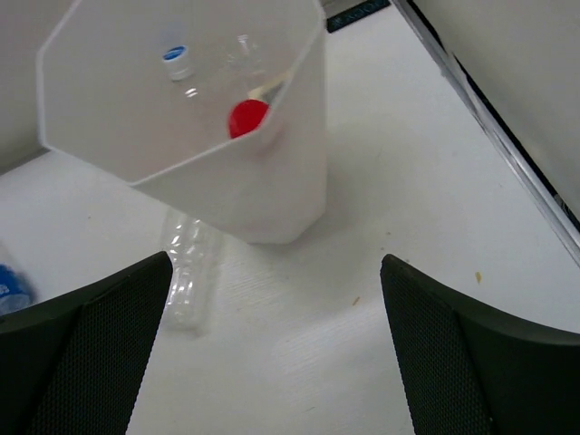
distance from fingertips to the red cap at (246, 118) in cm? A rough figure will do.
12 cm
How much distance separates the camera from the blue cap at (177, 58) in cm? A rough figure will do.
35 cm
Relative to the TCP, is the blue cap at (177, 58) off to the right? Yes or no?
no
